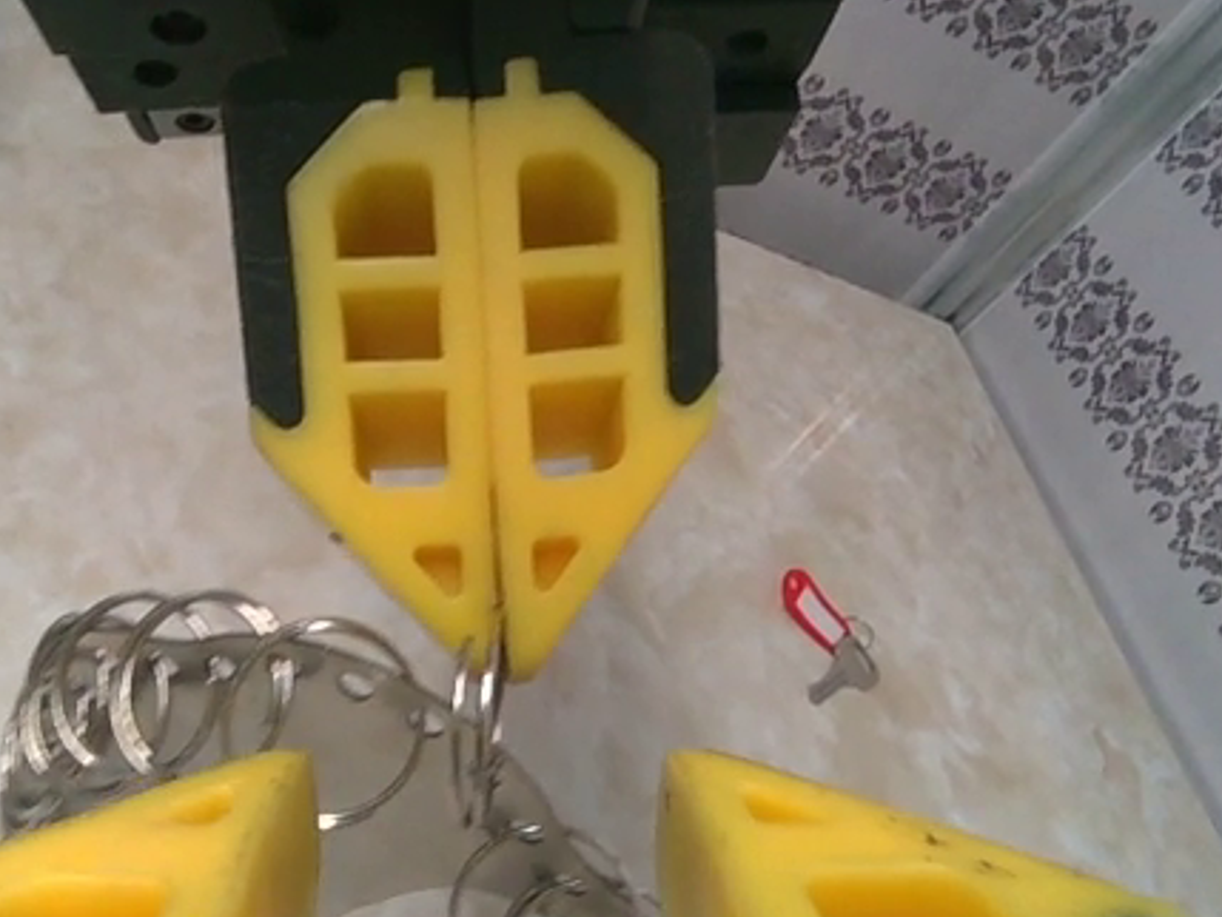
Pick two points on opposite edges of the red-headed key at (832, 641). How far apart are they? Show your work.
Actual size ≈ 5.1 cm
Opposite edges: (815, 582), (846, 688)
Apparent size = √((846 - 815)² + (688 - 582)²) = 110 px
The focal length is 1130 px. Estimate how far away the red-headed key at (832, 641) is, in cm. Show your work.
Distance from the camera = focal length × actual size / apparent size = 1130 × 5.1 / 110 = 52.4 cm
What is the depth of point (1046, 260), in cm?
83.3
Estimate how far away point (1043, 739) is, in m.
0.551
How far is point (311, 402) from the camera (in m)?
0.118
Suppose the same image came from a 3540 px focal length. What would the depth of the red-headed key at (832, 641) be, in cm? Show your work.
Distance from the camera = focal length × actual size / apparent size = 3540 × 5.1 / 110 = 164.1 cm
